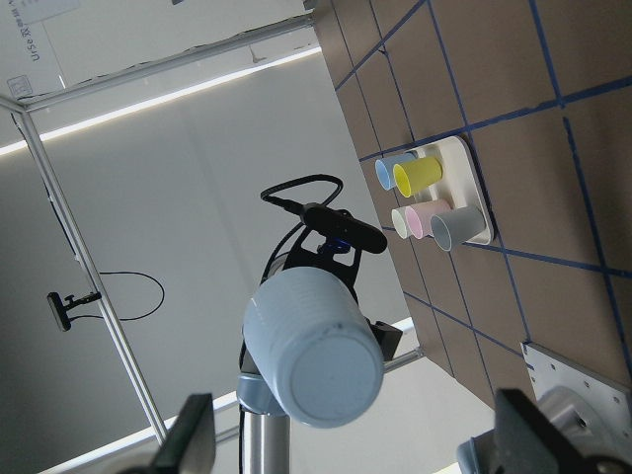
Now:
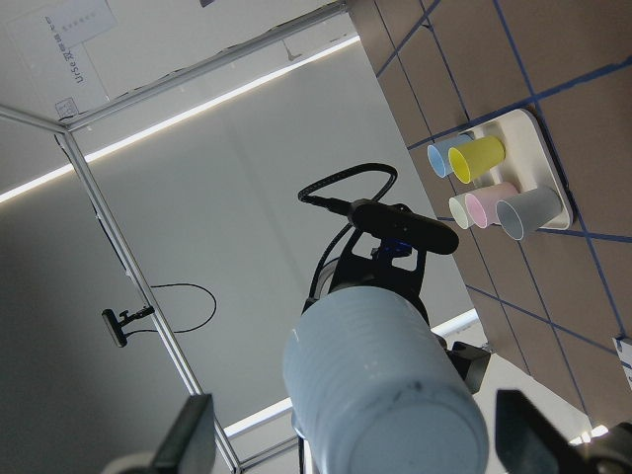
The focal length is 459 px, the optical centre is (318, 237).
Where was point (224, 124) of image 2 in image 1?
[184, 118]
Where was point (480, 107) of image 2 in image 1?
[423, 130]
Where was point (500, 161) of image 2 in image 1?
[437, 180]
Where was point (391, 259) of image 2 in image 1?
[333, 254]
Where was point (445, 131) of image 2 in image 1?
[393, 148]
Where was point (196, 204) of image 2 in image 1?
[148, 195]
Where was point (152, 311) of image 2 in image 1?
[99, 297]
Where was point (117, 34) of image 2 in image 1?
[80, 16]
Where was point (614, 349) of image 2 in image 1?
[521, 352]
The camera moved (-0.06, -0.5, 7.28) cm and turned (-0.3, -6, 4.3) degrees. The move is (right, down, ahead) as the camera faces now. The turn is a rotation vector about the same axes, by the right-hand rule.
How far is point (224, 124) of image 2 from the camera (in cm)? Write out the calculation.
Match in image 1: (184, 118)
Lens distortion: small
Without the rotation = (184, 118) rotated by (0.3, 6, -4.3) degrees = (226, 127)
Shift in y = 127 - 124 = 3 px, too small to triangulate
Estimated depth: about 246.7 cm
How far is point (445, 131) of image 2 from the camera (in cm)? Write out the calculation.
Match in image 1: (393, 148)
Lens distortion: small
Without the rotation = (393, 148) rotated by (0.3, 6, -4.3) degrees = (436, 136)
Shift in x = 436 - 445 = -9 px, too small to triangulate
Estimated depth: about 109.0 cm
